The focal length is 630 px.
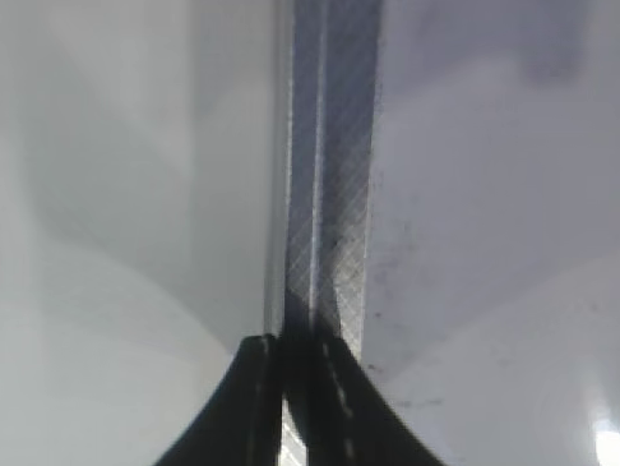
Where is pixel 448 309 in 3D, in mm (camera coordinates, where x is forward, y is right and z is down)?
(119, 26, 14)

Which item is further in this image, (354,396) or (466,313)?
(466,313)

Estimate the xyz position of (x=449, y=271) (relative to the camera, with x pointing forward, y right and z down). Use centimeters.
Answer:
(11.7, 2.6, 0.7)

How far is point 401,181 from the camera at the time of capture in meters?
0.111

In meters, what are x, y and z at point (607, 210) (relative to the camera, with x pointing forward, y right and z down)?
(0.118, 0.054, -0.004)

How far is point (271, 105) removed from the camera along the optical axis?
4.68 inches

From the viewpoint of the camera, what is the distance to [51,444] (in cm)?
13.1

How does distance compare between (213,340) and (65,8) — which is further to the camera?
(213,340)

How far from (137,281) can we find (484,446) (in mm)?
77

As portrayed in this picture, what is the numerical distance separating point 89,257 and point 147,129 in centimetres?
2.8

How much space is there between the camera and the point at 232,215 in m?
0.124

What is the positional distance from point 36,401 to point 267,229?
2.32 inches

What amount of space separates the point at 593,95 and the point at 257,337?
0.240ft

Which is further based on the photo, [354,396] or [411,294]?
[411,294]

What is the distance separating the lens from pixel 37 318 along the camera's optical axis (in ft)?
0.402

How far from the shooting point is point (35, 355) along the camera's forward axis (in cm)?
12.5

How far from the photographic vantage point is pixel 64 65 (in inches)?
4.34

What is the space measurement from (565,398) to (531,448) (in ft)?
0.041

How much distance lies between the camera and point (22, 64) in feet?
0.357

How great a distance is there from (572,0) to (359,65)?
3.7 cm

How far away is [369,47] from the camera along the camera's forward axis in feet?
0.342
